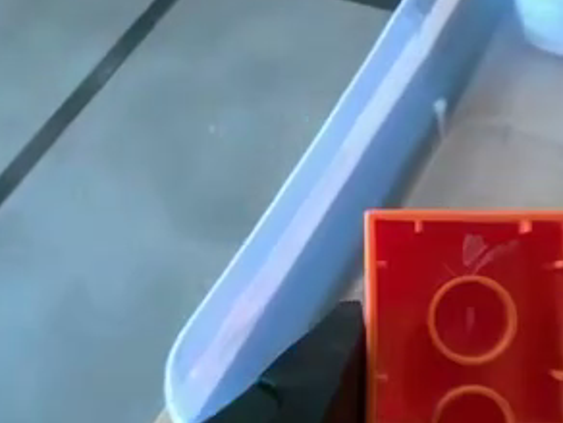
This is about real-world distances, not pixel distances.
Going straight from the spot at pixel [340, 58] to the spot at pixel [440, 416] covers 1.56 meters.
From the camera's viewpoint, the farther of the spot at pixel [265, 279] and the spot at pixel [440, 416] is the spot at pixel [265, 279].
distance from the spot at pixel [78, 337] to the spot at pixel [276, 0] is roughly 1.01 meters
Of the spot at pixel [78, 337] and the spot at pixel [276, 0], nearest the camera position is the spot at pixel [78, 337].
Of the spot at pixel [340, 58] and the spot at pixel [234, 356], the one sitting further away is the spot at pixel [340, 58].
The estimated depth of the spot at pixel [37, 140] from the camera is 1.77 meters.
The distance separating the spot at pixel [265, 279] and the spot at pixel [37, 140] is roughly 1.70 meters.
